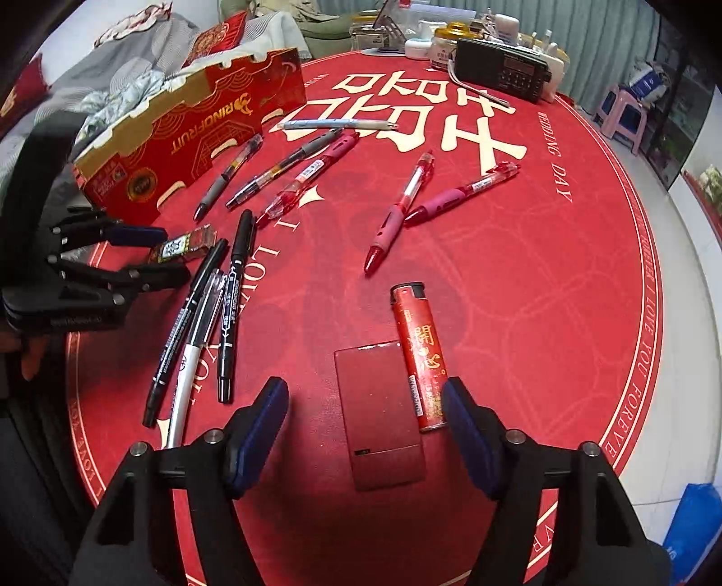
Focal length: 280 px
**Question:** what's the real distance the spot at pixel (363, 212) to the spot at pixel (163, 126)
**Answer:** approx 0.215 m

**Question:** Is it the case that the spot at pixel (163, 126) is closer to the camera than the spot at pixel (300, 448)?
**Answer:** no

**Question:** is the spot at pixel (450, 201) more distant from the lens than the spot at pixel (391, 385)
**Answer:** yes

